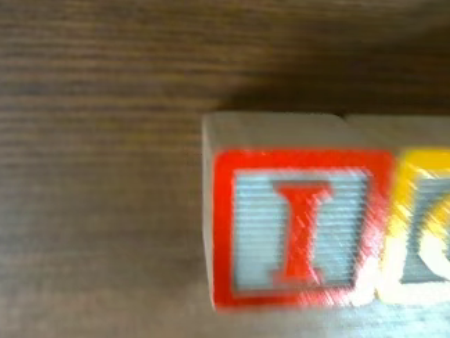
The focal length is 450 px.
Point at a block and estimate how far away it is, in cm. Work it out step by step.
Pixel: (298, 175)
Endpoints: (205, 210), (384, 210)
Size in pixels = 384 - 205 = 179 px
Actual size ≈ 3.0 cm
Distance = focal length * actual size / size in pixels = 450 * 3.0 / 179 = 7.5 cm
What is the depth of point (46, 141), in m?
0.091
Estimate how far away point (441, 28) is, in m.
0.096
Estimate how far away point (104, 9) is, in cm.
8.4
